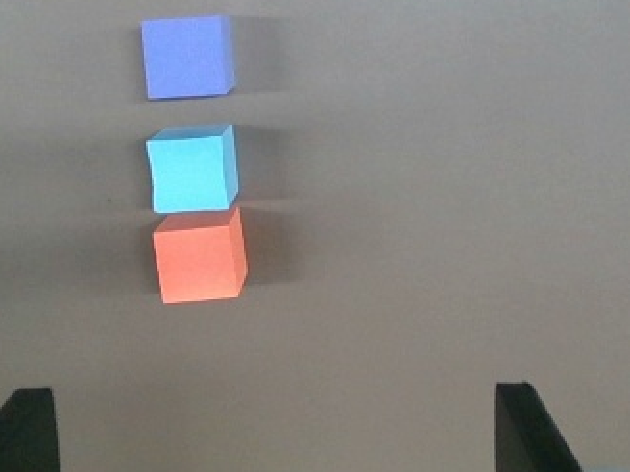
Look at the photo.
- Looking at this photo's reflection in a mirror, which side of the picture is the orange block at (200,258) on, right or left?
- Right
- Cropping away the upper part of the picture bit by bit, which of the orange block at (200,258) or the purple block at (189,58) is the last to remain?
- The orange block
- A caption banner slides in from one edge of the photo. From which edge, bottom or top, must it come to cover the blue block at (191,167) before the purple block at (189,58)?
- Bottom
